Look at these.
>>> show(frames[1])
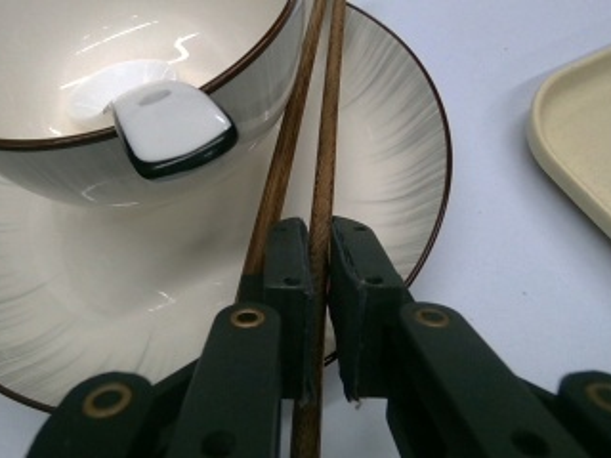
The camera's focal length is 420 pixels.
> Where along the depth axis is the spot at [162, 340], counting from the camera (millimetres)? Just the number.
130
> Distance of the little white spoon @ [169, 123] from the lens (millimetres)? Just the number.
68
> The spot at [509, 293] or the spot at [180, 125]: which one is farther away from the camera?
spot at [509, 293]
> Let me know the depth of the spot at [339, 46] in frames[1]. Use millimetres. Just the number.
164
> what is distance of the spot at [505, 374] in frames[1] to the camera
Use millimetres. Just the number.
58
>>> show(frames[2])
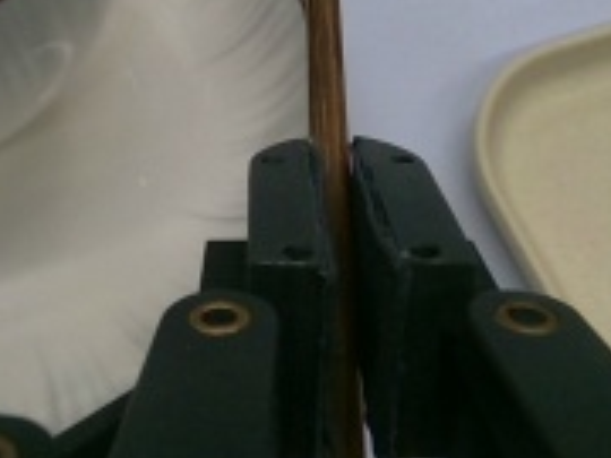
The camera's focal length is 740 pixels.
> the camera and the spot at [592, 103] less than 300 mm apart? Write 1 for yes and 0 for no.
1
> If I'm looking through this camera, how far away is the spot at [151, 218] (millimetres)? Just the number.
174
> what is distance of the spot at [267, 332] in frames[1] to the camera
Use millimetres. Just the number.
66
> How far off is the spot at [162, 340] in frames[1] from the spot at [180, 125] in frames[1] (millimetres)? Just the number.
86
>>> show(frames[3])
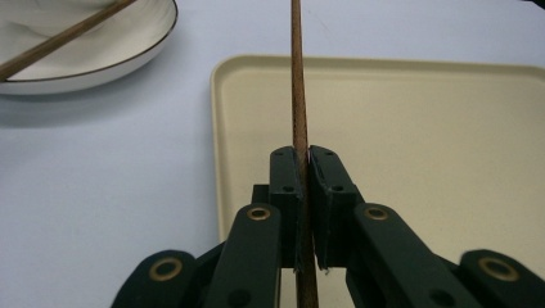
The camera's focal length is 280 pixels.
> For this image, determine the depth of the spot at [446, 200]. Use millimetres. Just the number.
188
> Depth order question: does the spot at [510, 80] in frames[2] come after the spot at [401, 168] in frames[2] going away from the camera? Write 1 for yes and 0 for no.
1
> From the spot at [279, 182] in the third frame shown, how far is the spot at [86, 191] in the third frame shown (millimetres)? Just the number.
131
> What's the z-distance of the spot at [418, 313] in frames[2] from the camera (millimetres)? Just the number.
74
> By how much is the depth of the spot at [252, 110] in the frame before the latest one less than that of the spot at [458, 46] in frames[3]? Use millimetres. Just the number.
159
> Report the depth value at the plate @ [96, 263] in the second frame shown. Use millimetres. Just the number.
169
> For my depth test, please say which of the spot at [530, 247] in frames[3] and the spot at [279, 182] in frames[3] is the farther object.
spot at [530, 247] in frames[3]
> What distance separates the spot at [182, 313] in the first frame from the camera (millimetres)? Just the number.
135
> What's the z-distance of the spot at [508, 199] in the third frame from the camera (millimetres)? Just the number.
198
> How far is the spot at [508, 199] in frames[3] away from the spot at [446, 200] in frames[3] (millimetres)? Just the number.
51
